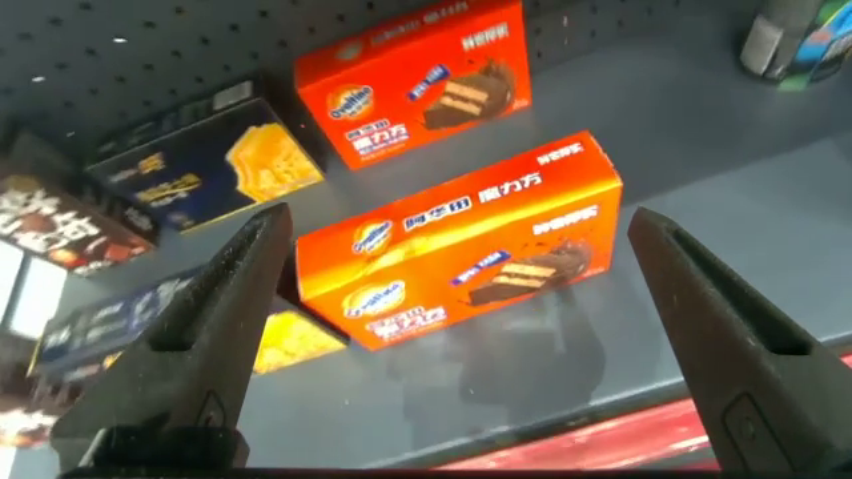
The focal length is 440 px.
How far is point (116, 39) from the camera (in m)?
0.309
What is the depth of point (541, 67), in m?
0.405
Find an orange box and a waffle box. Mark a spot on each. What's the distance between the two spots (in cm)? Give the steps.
Orange box: pixel (397, 87), depth ≈ 34.5 cm
Waffle box: pixel (211, 159), depth ≈ 36.3 cm
Gap across the image ≈ 16.6 cm
Depth gap = 36.3 − 34.5 = 1.8 cm
Straight-line distance = √(gap across the image² + depth gap²) = √(16.6² + 1.8²) = 16.7 cm
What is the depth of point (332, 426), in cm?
30.0
